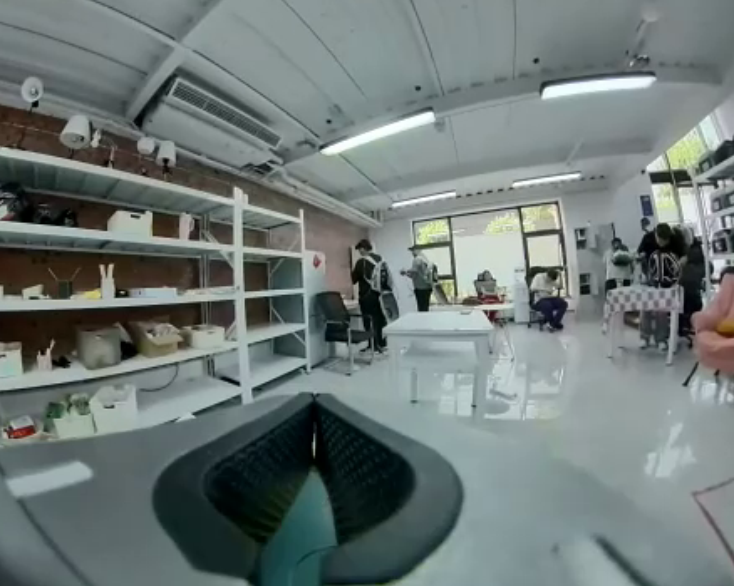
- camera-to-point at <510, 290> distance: 499 cm
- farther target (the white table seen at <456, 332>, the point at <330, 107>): the point at <330, 107>
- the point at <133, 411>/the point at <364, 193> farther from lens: the point at <364, 193>
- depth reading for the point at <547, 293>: 424 cm
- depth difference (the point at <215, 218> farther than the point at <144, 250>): 75 cm
